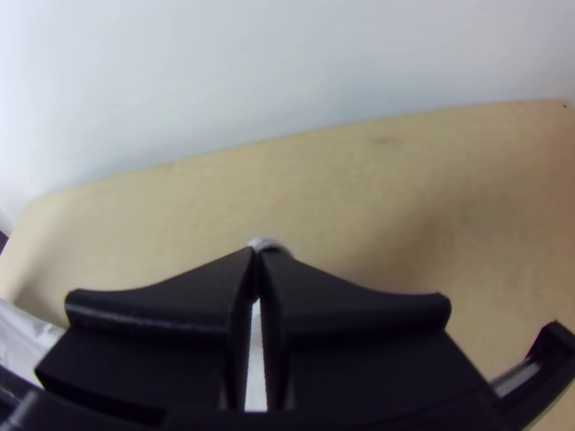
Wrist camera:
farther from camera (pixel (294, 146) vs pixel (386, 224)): Pixel (294, 146)
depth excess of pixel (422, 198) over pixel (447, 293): 52 mm
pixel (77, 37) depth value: 225 mm
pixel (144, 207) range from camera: 327 mm
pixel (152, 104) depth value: 325 mm
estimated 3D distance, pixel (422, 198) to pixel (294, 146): 157 mm
